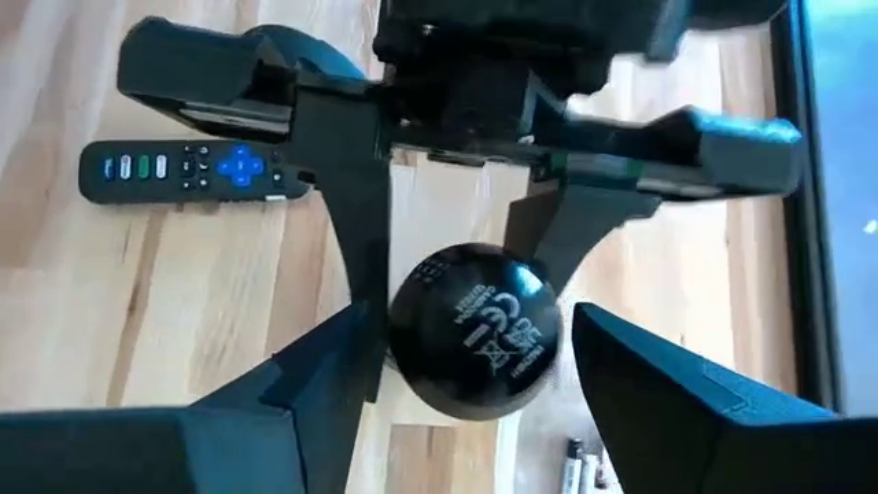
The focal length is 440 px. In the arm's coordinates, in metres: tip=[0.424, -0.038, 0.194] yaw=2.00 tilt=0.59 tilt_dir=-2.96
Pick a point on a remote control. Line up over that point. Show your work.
Remote control: at (135, 172)
Spot straight below the gripper: (478, 322)
Error right in the picture ≈ -0.182 m
Error up in the picture ≈ 0.105 m
Picture right, in the arm's axes = (cos(yaw), sin(yaw)) = (cos(2.00), sin(2.00)) = (-0.416, 0.909)
Picture up, in the arm's axes = (-sin(yaw), cos(yaw)) = (-0.909, -0.416)
Move = error right × picture right + error up × picture up = -0.182 × (-0.416, 0.909) + 0.105 × (-0.909, -0.416) = (-0.020, -0.209) m
New position = tip + move = (0.424, -0.038) + (-0.020, -0.209) = (0.404, -0.247) m
Distance to move = √((-0.020)² + (-0.209)²) = 0.210 m
Already lined up (within 0.02 m)? 0.210 ≥ 0.02, so no
